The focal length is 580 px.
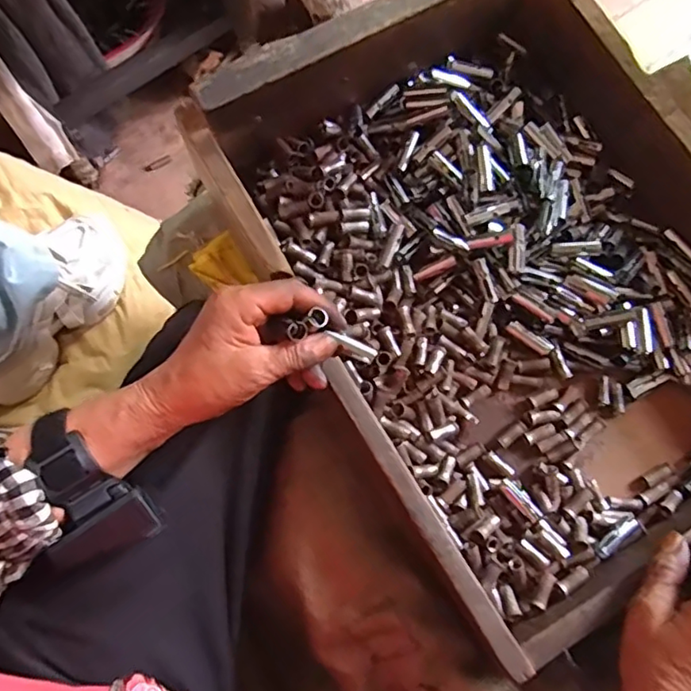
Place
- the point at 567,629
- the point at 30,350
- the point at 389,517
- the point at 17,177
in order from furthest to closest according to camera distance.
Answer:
the point at 17,177 > the point at 30,350 > the point at 389,517 > the point at 567,629

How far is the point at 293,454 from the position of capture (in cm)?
46.0

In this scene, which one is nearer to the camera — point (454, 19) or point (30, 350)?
point (454, 19)

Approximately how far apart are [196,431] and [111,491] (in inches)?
2.55

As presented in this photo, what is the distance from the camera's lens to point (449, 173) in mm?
472

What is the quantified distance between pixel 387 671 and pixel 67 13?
853 mm

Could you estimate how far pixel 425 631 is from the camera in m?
0.420

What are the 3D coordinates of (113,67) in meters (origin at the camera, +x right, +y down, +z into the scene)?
(-0.365, -0.438, 0.912)

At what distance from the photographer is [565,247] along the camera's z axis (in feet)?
1.501

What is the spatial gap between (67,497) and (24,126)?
2.203 ft

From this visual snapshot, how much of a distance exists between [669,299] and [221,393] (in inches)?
14.20

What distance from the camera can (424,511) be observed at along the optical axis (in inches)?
15.66

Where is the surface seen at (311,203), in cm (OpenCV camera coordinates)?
(-2.7, -11.1, 45.3)

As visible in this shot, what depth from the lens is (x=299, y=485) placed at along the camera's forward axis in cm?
45.3

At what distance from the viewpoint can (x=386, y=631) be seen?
423mm

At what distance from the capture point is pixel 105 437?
13.94 inches

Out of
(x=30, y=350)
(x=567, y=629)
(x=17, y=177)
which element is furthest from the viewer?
(x=17, y=177)

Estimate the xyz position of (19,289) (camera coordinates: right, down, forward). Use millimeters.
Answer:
(-328, -56, 585)

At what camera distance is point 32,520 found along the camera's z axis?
338 millimetres

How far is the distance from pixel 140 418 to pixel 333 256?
0.192 meters

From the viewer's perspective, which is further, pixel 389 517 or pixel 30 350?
pixel 30 350

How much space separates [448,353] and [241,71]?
257 mm
